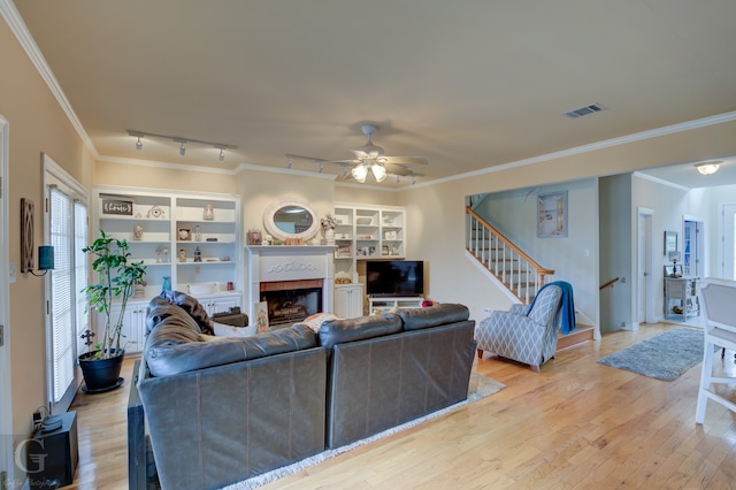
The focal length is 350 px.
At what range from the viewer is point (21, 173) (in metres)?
2.16

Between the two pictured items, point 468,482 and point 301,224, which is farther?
point 301,224

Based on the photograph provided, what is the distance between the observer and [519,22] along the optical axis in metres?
2.12

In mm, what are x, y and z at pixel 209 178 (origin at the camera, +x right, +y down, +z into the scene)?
(-2644, -1106, 5824)

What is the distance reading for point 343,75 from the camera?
2.75 metres

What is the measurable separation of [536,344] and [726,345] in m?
1.61

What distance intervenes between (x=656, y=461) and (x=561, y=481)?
0.78 metres

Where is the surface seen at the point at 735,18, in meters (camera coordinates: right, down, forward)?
(2.21, -1.36, 2.09)

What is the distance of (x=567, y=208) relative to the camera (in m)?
5.90

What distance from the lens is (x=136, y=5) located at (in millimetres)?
1962

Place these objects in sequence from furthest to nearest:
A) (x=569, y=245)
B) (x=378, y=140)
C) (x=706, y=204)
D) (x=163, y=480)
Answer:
(x=706, y=204) > (x=569, y=245) > (x=378, y=140) > (x=163, y=480)

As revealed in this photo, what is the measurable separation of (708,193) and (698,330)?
4.07 metres

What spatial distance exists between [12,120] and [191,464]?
2.24 m

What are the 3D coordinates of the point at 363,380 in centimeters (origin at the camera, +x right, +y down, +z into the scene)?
(-3, 99, 256)

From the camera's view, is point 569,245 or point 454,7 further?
point 569,245

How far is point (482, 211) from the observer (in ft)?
24.5

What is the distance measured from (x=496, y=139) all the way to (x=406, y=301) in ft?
12.1

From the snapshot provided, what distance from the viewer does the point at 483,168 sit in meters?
5.96

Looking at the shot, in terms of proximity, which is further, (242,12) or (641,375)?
(641,375)

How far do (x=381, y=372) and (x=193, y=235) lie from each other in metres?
4.28

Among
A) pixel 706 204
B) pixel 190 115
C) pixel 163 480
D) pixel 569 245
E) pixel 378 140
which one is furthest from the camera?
pixel 706 204

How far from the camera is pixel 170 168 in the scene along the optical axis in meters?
5.47

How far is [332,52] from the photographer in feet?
7.97
